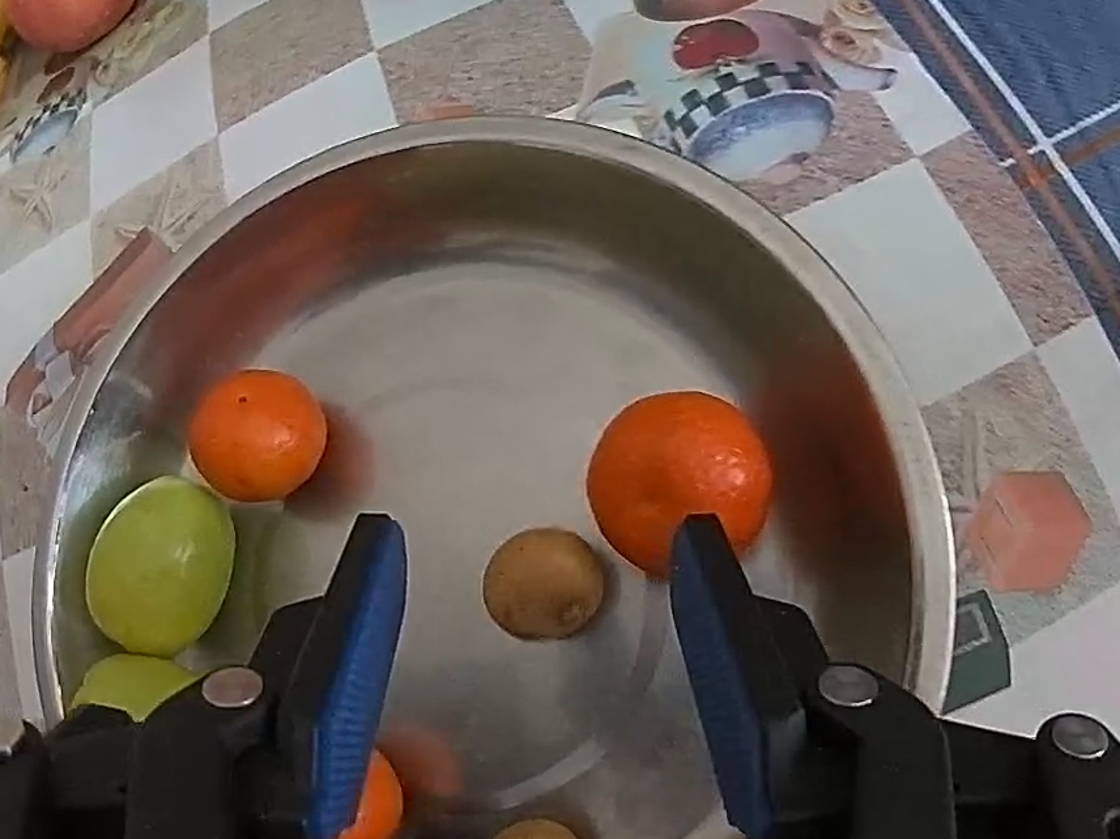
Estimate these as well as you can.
In physical terms, which is narrower: the small brown fruit at x=545, y=586 or the green fruit at x=160, y=562?
the small brown fruit
Imagine sliding the metal bowl at x=480, y=285 to where the green fruit at x=160, y=562 is: how far left/right, up/down and forward/back does it go, by the camera's axes?
left 8.1 cm, then down 7.2 cm, then back 3.4 cm
State whether the small brown fruit at x=545, y=586 lies to the right or left of the green fruit at x=160, y=562 as seen in the image.
right
Down or up in the picture: which way must the small brown fruit at x=545, y=586 go to end up at the metal bowl at x=480, y=285?
up
